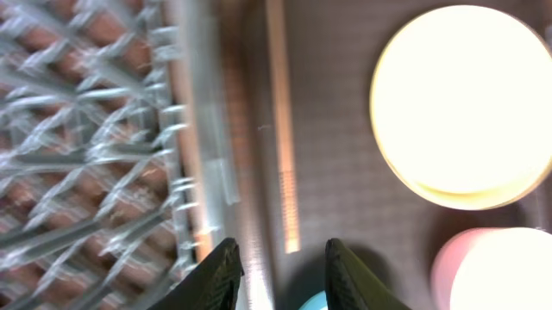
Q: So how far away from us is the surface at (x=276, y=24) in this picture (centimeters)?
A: ~25.3 centimeters
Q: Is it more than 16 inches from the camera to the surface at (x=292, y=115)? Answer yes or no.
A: No
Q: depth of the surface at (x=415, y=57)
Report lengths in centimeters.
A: ~25.9 centimeters
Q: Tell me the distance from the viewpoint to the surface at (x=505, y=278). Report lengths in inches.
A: ~9.5 inches
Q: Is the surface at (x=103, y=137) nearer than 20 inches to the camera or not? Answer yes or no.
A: Yes
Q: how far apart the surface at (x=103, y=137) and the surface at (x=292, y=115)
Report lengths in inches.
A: ~6.3 inches
